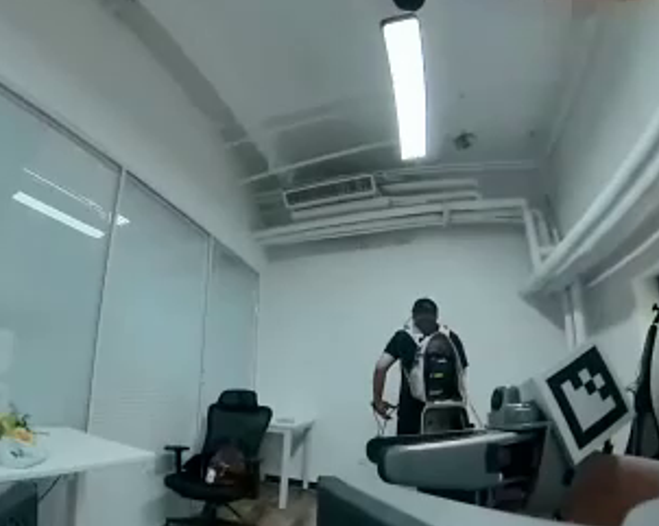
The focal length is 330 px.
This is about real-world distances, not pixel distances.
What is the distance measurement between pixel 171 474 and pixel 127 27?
10.513 feet

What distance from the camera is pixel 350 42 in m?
2.368

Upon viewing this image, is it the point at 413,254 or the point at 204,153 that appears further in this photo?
the point at 413,254

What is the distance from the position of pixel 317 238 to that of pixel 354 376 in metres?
1.462

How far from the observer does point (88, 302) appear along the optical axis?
133.9cm

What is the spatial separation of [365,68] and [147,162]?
5.936ft

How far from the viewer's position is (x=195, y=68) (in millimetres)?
2436

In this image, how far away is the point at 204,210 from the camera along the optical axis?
2636mm

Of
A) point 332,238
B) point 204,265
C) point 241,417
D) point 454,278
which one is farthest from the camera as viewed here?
point 332,238

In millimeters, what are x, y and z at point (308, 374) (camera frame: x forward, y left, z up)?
(3332, 168, -1130)

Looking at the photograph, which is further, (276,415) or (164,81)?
(276,415)

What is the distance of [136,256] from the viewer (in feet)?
5.789

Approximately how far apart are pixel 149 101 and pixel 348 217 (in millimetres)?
2074

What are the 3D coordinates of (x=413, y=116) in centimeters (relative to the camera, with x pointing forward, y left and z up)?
(228.7, -59.0, 95.6)

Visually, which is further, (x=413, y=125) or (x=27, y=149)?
(x=413, y=125)

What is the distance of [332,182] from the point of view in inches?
127.06

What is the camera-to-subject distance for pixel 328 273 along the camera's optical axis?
3.752 metres

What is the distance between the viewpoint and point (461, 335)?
333.1 centimetres

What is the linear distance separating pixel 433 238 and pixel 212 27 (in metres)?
2.839

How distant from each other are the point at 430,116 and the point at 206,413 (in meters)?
3.104

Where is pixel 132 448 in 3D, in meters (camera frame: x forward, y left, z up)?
(0.940, 0.689, -0.696)

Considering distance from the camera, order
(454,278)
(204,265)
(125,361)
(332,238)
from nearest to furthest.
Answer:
(125,361) → (204,265) → (454,278) → (332,238)

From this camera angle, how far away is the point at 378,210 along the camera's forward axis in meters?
3.390
